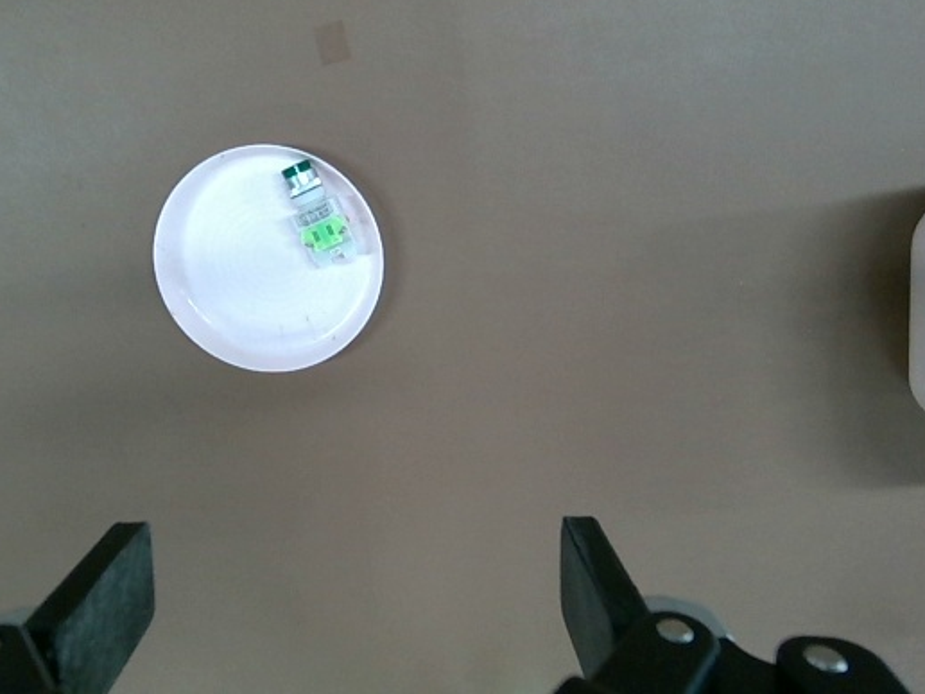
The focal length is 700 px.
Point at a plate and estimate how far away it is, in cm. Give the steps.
Position in the image: (242, 286)
Endpoints: (155, 258), (382, 258)
Size in pixels = 382 - 155 = 227 px
Real size ≈ 18.5 cm
Depth = focal length × real size / size in pixels = 700 × 18.5 / 227 = 57.0 cm
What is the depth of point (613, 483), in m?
0.60
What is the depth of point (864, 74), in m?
0.53
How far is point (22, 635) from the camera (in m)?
0.11
